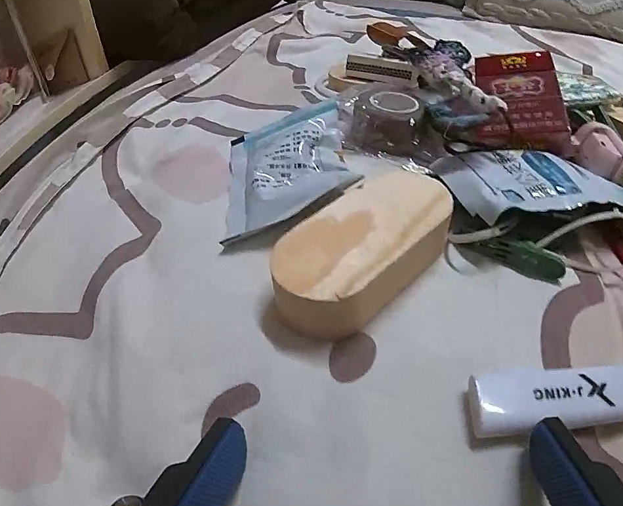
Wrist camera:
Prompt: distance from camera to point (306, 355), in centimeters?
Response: Approximately 13 centimeters

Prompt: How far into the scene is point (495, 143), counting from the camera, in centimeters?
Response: Approximately 20 centimeters

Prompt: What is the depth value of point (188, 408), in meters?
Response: Approximately 0.12 meters

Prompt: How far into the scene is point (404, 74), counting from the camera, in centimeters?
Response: Approximately 27 centimeters

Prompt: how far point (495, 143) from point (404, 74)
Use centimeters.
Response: Approximately 10 centimeters

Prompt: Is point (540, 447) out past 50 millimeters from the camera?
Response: Yes

